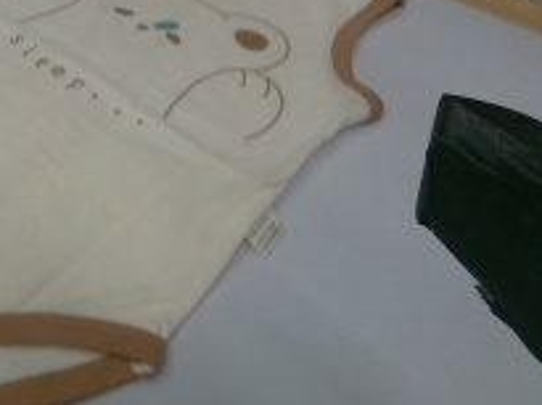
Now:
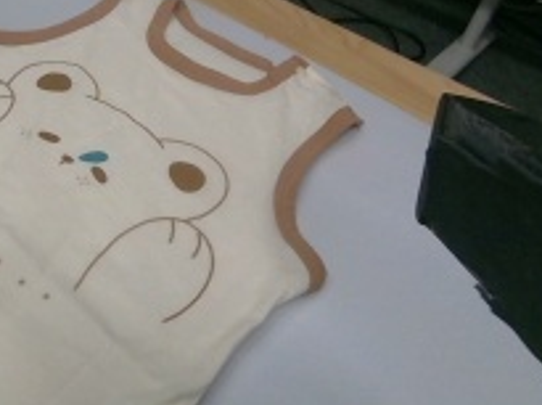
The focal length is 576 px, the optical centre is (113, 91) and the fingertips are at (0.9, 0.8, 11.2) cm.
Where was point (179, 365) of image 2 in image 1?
[263, 166]
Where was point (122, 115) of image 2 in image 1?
out of view
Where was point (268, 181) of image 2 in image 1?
[325, 43]
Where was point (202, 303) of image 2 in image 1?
[277, 127]
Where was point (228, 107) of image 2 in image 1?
out of view
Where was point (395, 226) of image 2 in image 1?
[443, 78]
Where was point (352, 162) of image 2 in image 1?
[400, 31]
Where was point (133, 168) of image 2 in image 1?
[202, 33]
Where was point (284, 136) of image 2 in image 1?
[335, 10]
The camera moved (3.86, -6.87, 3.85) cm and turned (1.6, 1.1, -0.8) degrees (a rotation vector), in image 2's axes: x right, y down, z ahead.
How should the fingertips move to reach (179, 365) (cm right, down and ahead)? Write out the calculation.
Match in image 1: (263, 166)
Lens distortion: small
Corrected for the turn = (263, 166) rotated by (-1.6, -1.1, 0.8) degrees = (251, 184)
Shift in y = 184 - 365 = -181 px
Pixels from centre = 184 - 91 = 93 px
Depth = (focal length * move down - pixels from centre * move ahead) / shift = (576 * (-6.87) - 93 * 3.85) / (-181) = (-3957.12 - 358.05) / (-181) = -4315.17 / (-181) = 23.8 cm
Right of the camera = (x - centre x) * depth / focal length = (179 - 113) * 23.8 / 576 = 2.7 cm
Down from the camera = (y - centre y) * depth / focal length = (365 - 91) * 23.8 / 576 = 11.3 cm
Offset = (right, down, depth) - fingertips = (2.7, 11.3, 23.8) - (0.9, 0.8, 11.2) = (1.8, 10.5, 12.6) cm
Between the fingers? no
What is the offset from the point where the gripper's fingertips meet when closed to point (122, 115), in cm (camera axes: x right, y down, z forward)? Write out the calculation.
Match in image 1: out of view, so can't triangulate
Estimated depth ~ 35.8 cm
Right of the camera = (x - centre x) * depth / focal length = (122 - 113) * 35.8 / 576 = 0.6 cm
Down from the camera = (y - centre y) * depth / focal length = (115 - 91) * 35.8 / 576 = 1.5 cm
Offset = (right, down, depth) - fingertips = (0.6, 1.5, 35.8) - (0.9, 0.8, 11.2) = (-0.3, 0.7, 24.6) cm
Between the fingers? no
